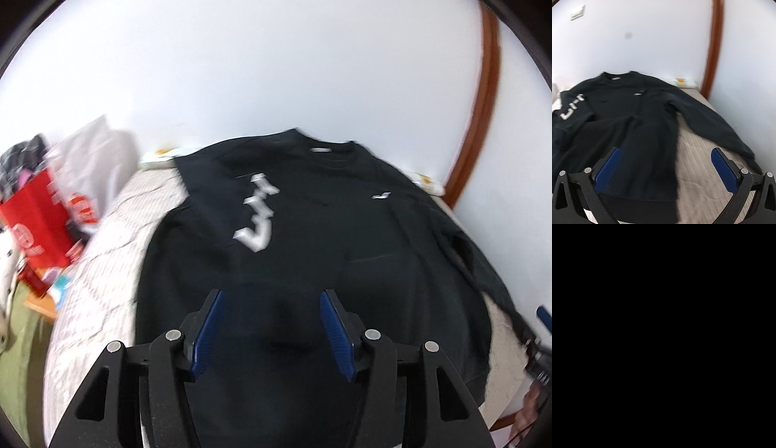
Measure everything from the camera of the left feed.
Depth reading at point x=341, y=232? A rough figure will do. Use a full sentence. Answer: Point x=341, y=232 has a depth from the camera of 34 cm.
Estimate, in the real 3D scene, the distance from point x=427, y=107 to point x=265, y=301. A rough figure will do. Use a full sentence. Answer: From point x=427, y=107 to point x=265, y=301 it is 63 cm.
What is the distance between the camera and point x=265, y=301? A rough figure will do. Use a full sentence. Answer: The camera sees point x=265, y=301 at a depth of 23 cm.
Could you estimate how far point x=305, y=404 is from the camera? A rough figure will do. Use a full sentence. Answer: The camera is separated from point x=305, y=404 by 15 cm.
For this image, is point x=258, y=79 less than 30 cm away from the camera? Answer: Nope.
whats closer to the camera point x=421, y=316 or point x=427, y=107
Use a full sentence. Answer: Of point x=421, y=316 and point x=427, y=107, nearest the camera position is point x=421, y=316.
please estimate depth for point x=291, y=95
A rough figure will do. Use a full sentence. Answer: In camera coordinates, point x=291, y=95 has a depth of 39 cm.
